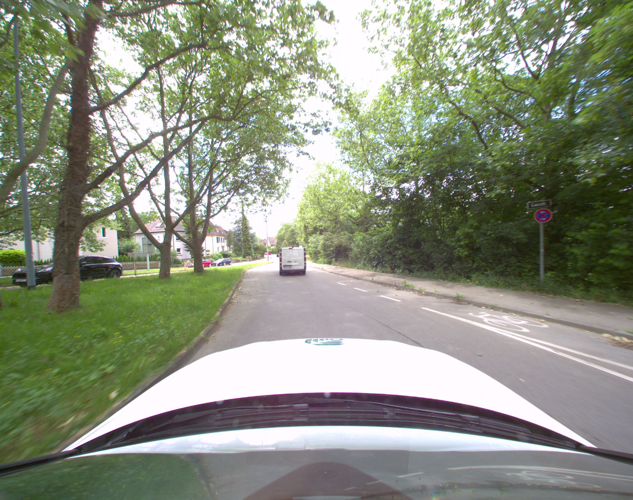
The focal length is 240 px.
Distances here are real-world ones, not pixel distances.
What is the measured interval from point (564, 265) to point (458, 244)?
10.7ft

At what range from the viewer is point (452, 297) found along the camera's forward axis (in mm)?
7250

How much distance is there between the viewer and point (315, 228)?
122ft

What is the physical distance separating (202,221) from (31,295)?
371 inches

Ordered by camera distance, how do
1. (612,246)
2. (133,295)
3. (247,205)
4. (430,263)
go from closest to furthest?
(612,246) < (133,295) < (430,263) < (247,205)

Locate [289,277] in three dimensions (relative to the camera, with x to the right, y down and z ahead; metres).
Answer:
(-1.95, 1.80, 14.72)

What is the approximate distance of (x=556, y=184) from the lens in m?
7.68

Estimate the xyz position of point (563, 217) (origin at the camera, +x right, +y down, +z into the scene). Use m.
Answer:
(8.45, -1.08, 8.26)

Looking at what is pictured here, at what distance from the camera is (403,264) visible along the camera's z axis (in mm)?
13356

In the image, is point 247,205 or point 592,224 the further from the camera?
point 247,205

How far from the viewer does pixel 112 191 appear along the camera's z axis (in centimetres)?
617

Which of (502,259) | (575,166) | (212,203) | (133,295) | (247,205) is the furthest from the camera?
(247,205)

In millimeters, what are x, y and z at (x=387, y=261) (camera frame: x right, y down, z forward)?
(4873, 916, 17284)

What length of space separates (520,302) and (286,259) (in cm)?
1216

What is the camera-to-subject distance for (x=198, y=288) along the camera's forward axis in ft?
29.3

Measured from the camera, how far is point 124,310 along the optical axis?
5.52 m

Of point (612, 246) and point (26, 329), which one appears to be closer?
point (26, 329)

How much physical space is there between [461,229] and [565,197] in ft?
10.8

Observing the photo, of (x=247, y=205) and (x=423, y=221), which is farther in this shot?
(x=247, y=205)

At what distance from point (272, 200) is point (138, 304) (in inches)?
604

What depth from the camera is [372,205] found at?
44.4 feet

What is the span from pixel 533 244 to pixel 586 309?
3.26 m

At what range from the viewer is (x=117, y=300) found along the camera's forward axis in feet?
22.1
